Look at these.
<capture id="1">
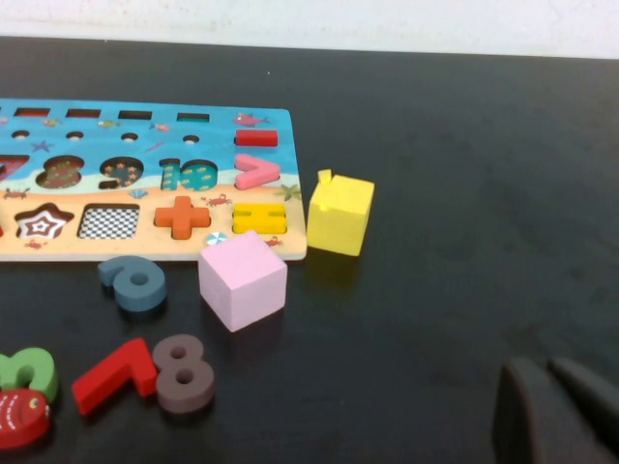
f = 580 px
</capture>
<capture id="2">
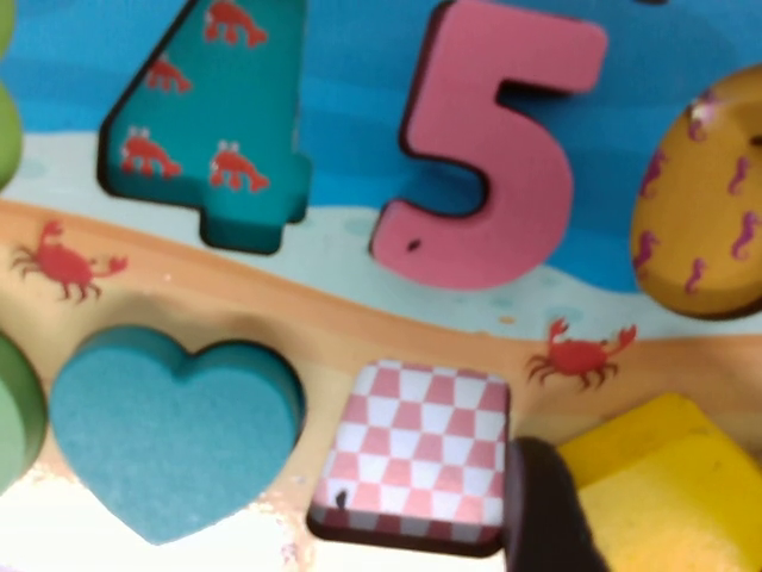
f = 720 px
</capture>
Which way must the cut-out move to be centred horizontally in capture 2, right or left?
right

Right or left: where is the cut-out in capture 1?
left

